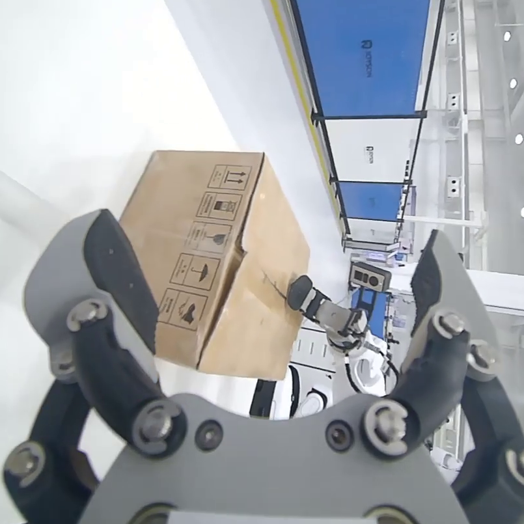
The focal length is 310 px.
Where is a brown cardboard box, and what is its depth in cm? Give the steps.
Pixel: (211, 227)
Opposite edges: (211, 373), (216, 153)
Size in the image = sqrt((216 - 211)^2 + (373 - 153)^2) = 220 px
Actual size: about 24.4 cm
Depth = focal length * actual size / size in the image = 310 * 24.4 / 220 = 34.4 cm
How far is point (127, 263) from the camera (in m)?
0.100
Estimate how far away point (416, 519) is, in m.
0.047
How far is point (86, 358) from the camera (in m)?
0.070
